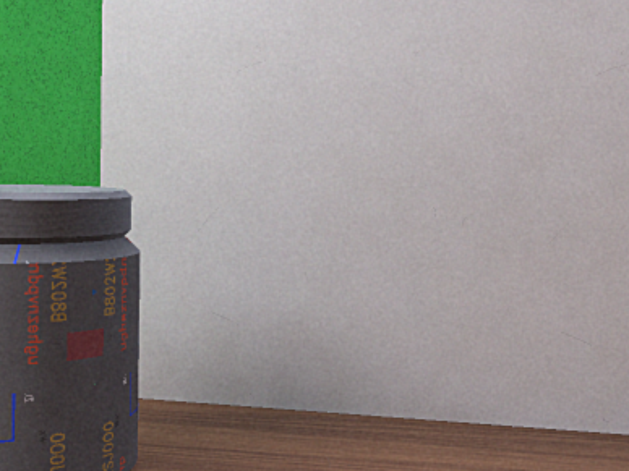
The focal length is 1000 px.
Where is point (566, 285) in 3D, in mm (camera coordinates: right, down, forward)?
(100, 20, 392)

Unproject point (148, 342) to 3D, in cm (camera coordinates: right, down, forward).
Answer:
(-7.1, 4.6, 43.9)

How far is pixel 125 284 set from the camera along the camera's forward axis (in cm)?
31.5

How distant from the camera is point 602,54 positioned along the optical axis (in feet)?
1.25

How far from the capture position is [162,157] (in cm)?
43.1

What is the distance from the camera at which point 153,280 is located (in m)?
0.44

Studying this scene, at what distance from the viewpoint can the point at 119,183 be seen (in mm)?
437

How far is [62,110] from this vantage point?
74.8cm

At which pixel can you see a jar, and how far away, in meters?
(12, 347), 0.292 meters

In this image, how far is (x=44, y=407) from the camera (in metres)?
0.30

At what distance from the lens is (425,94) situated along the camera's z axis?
1.315 ft
